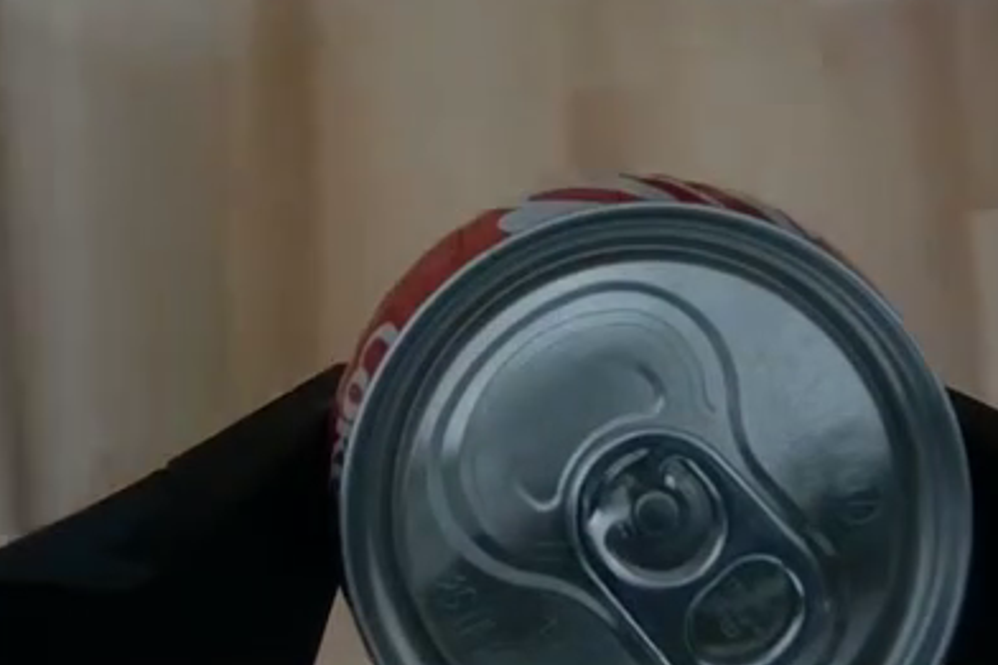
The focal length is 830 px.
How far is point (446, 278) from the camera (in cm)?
6.9
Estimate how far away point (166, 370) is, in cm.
36.5
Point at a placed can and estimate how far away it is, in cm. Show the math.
Position in the image: (653, 462)
Edge pixels: (337, 447), (961, 447)
Apparent span = 961 - 337 = 624 px
True span ≈ 5.1 cm
Depth = focal length × true span / apparent span = 830 × 5.1 / 624 = 6.8 cm
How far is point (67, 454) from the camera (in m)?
0.377
